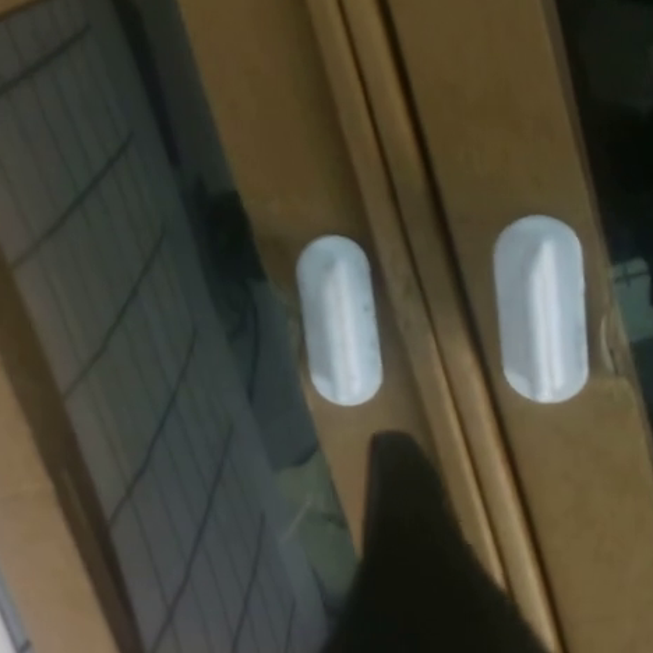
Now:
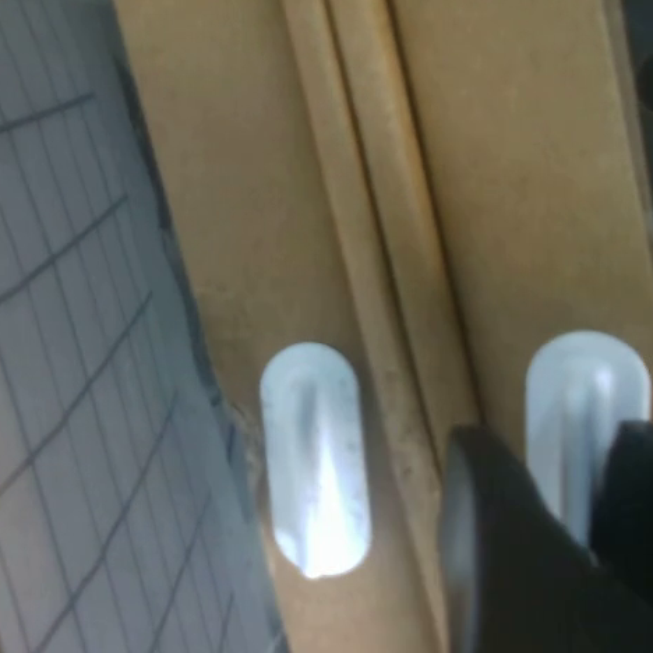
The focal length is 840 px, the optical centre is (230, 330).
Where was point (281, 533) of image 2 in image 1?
[317, 378]
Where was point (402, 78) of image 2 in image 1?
[391, 35]
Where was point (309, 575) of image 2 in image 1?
[339, 405]
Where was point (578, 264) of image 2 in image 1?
[522, 164]
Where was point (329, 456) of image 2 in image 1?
[350, 317]
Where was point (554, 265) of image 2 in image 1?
[505, 166]
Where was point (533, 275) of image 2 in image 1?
[491, 174]
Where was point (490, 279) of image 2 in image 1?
[460, 179]
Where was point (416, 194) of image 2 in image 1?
[405, 120]
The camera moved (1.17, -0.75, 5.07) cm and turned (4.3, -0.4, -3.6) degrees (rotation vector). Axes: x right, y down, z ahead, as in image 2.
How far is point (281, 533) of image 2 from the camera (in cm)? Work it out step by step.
Match in image 1: (317, 378)
Lens distortion: small
With the camera's turn undone = (317, 378) rotated by (-4.3, 0.4, 3.6) degrees = (318, 447)
Disparity in y = 447 − 533 = -86 px
Pixels from centre = 447 − 330 = 117 px
Depth = (focal length × move down − pixels from centre × move ahead) / disparity = (840 × (-0.75) − 117 × 5.07) / (-86) = (-630 − 593.19) / (-86) = -1223.19 / (-86) = 14.2 cm
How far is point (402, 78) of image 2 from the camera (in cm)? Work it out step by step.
Match in image 1: (391, 35)
Lens distortion: small
With the camera's turn undone = (391, 35) rotated by (-4.3, 0.4, 3.6) degrees = (409, 114)
Disparity in y = 114 − 78 = 36 px
Pixels from centre = 114 − 330 = -216 px
Depth = (focal length × move down − pixels from centre × move ahead) / disparity = (840 × (-0.75) − (-216) × 5.07) / 36 = (-630 − (-1095.12)) / 36 = 465.12 / 36 = 12.9 cm
